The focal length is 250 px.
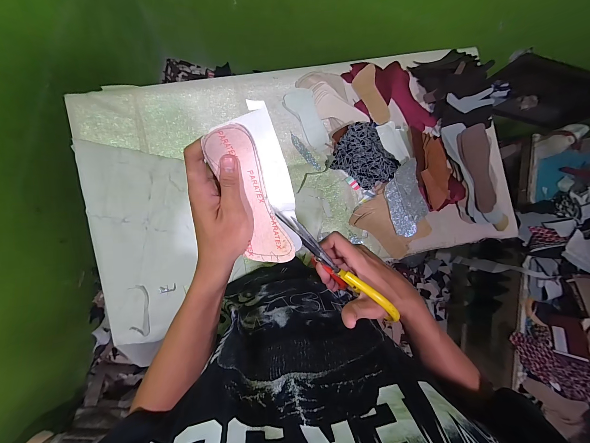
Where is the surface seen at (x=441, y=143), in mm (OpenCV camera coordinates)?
(438, -233, 747)

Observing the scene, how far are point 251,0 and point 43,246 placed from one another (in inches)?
46.38

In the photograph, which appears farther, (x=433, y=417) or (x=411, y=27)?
(x=411, y=27)

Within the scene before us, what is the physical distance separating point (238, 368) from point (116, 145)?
2.145ft

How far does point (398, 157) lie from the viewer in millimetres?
715

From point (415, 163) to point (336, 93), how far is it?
300 millimetres

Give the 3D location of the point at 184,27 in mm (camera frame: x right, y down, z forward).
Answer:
(-523, -916, 1177)

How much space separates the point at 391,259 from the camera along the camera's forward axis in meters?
0.732

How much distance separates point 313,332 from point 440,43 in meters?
1.271

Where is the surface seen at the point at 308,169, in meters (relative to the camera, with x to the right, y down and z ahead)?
(0.039, -0.148, 0.710)

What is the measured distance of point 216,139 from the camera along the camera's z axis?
23.4 centimetres

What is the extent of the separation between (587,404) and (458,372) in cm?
100.1

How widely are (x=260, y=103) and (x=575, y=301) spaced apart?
1.203 meters

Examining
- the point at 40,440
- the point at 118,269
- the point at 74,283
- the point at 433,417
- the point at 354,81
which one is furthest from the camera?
the point at 74,283

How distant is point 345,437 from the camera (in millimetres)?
187

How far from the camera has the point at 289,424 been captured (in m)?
0.197

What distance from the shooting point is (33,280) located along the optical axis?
84.2cm

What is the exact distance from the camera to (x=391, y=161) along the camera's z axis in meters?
0.685

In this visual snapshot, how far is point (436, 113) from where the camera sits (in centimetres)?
74.2

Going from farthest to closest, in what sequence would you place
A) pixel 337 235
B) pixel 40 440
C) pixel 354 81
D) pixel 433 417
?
pixel 40 440 → pixel 354 81 → pixel 337 235 → pixel 433 417

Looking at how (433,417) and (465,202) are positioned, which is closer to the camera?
(433,417)

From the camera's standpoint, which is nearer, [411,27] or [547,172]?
[547,172]

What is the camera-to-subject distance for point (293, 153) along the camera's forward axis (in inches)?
28.00
